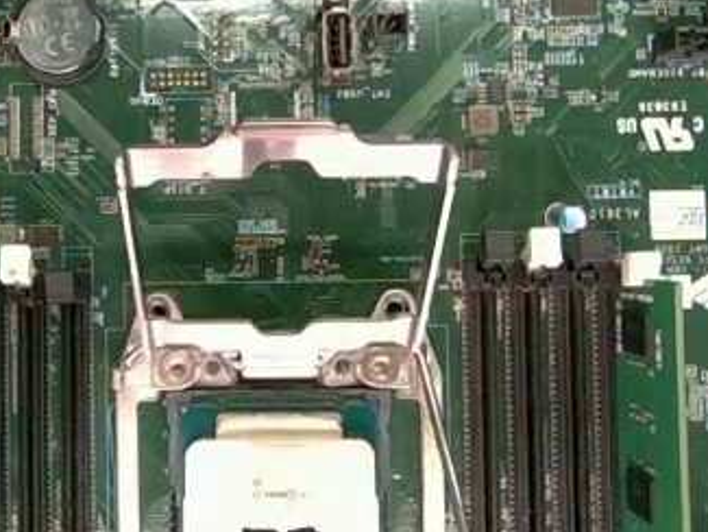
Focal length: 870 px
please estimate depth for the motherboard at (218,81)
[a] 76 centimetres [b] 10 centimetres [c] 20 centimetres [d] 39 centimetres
c
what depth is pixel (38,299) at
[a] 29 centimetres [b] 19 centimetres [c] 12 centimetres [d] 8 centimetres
b
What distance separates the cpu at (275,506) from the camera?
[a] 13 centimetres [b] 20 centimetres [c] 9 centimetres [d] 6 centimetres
b
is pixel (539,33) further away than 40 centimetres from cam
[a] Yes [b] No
b
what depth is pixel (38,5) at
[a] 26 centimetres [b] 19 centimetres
b
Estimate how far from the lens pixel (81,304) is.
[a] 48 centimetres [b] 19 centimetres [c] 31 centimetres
b
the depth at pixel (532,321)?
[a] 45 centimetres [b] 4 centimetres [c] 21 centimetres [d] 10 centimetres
c
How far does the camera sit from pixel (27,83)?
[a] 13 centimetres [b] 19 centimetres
b
